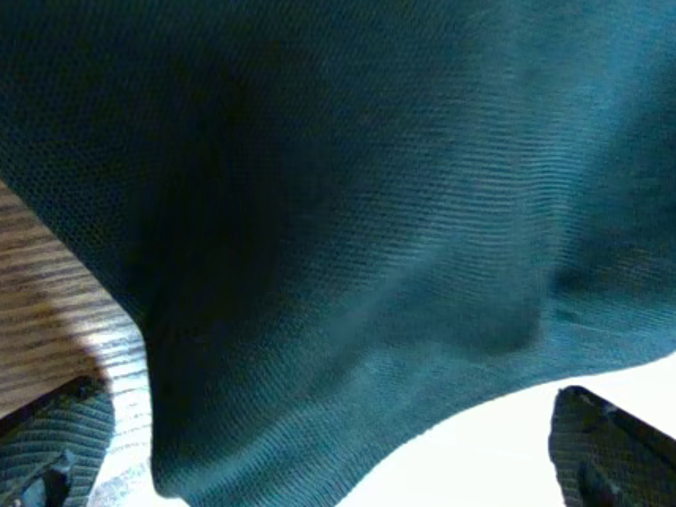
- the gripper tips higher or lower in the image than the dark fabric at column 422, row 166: lower
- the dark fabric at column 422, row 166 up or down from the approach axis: up
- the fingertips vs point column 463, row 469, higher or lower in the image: higher
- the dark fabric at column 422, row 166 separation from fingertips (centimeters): 4.7
